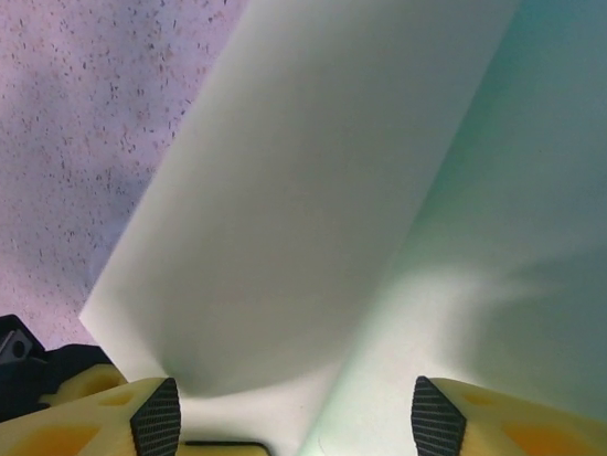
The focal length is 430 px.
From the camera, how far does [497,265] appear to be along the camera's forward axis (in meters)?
0.09

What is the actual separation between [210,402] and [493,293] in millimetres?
72

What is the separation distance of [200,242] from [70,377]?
0.233 feet

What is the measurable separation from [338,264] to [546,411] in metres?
0.05

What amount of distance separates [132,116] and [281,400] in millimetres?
131

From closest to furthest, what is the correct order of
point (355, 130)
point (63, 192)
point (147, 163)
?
point (355, 130), point (147, 163), point (63, 192)

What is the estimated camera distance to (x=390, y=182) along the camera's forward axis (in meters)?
0.10

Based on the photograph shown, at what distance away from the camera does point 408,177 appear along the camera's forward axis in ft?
0.31

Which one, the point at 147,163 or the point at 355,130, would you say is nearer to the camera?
the point at 355,130

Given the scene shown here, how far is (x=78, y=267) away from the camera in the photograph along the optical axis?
246 millimetres

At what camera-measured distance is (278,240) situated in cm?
9.5

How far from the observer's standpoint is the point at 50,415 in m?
0.07

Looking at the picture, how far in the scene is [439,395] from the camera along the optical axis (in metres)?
0.08

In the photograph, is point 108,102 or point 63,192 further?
point 63,192

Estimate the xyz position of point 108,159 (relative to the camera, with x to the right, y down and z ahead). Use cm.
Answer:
(-9.1, -3.2, 19.8)

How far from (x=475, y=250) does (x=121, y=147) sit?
0.15 metres

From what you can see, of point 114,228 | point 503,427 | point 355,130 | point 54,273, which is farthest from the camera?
point 54,273

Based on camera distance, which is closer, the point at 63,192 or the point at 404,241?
the point at 404,241

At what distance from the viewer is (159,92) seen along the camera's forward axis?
16.3cm

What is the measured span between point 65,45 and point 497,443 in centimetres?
23.8

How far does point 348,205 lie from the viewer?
3.72 inches

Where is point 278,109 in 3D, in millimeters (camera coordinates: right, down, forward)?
(-5, -24, 90)

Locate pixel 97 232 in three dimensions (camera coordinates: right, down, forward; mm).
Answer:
(-107, 2, 220)
